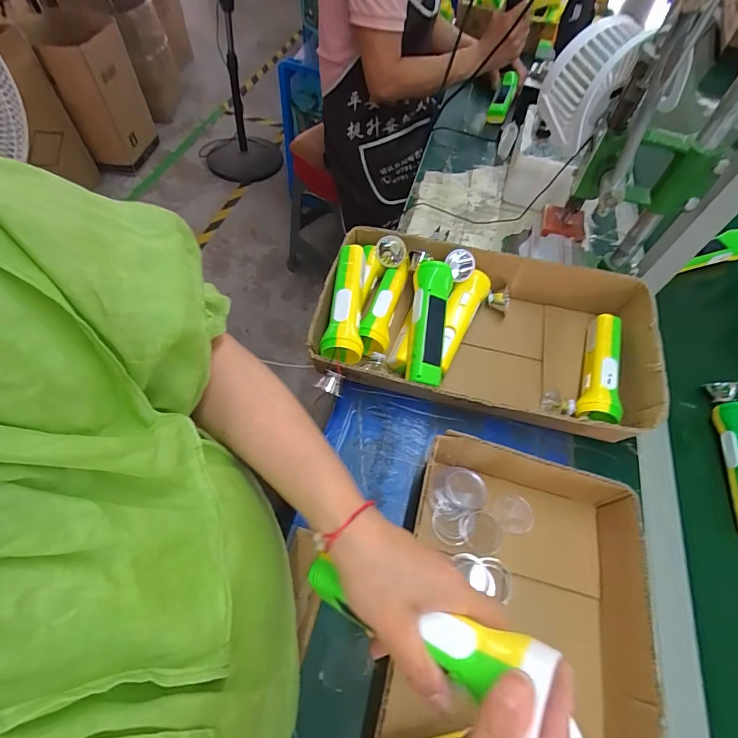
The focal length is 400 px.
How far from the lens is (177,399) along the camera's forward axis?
0.260 meters

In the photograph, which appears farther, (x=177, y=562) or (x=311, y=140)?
(x=311, y=140)

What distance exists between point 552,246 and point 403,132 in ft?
2.103

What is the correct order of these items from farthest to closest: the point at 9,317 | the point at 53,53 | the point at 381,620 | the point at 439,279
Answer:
the point at 53,53 > the point at 439,279 > the point at 381,620 > the point at 9,317

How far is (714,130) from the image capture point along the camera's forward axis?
0.482 m

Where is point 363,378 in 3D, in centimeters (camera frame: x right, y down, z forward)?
(-0.7, 1.3, 51.2)

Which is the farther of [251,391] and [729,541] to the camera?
[729,541]

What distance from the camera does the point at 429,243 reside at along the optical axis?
1.909 ft

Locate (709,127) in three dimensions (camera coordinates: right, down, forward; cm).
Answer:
(41.2, -29.2, 48.5)

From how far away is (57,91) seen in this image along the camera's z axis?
1.911m

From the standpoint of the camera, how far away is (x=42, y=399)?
0.537 ft

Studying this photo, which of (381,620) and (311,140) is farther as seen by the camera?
(311,140)

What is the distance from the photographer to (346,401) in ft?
1.764

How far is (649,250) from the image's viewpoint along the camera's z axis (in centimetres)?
63.5

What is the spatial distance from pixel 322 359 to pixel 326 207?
1534 millimetres

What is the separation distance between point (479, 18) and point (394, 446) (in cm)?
139.9

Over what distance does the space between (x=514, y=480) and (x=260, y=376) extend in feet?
1.082

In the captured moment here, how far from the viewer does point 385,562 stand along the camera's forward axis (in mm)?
251

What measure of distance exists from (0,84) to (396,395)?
771mm

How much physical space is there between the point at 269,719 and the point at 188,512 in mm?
161

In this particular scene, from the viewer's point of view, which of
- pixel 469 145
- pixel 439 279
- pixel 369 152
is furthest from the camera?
pixel 369 152

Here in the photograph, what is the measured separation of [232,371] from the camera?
1.040 feet

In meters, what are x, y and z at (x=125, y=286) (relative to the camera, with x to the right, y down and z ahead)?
(-0.124, -0.042, 0.204)
